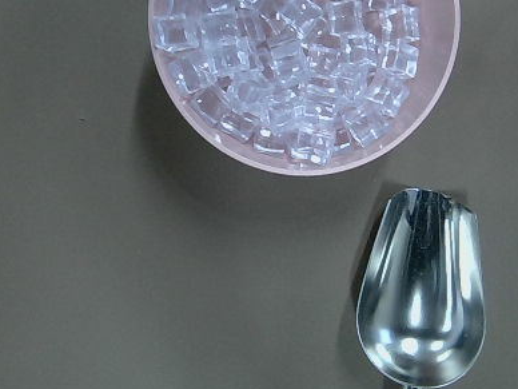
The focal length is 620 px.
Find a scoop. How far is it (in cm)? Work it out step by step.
Pixel: (421, 305)
Endpoints: (363, 349), (482, 339)
Size in pixels = √((482 − 363)² + (349 − 339)²) = 119 px
True size ≈ 9.0 cm
Depth = focal length × true size / size in pixels = 620 × 9.0 / 119 = 46.9 cm
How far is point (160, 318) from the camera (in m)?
0.493
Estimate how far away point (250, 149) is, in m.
0.424
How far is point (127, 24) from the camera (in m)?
0.484
